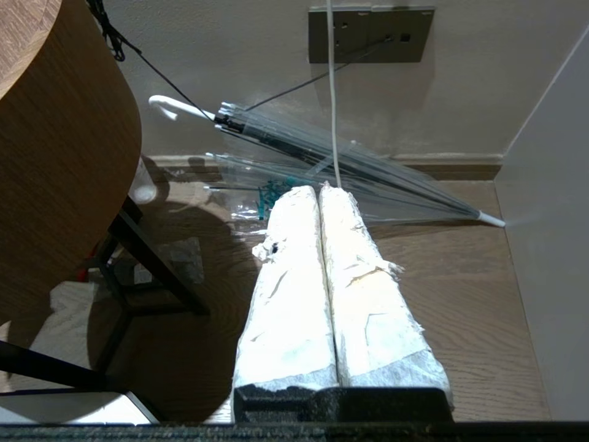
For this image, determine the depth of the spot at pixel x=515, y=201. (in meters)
0.784 meters
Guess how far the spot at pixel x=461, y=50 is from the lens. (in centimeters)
61.6 centimeters
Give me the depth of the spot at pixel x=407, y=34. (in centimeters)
59.0 centimeters
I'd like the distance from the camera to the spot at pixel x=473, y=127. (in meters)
0.771 meters
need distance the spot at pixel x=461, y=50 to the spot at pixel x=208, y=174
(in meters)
0.551 meters
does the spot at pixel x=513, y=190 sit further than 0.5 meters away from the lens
yes
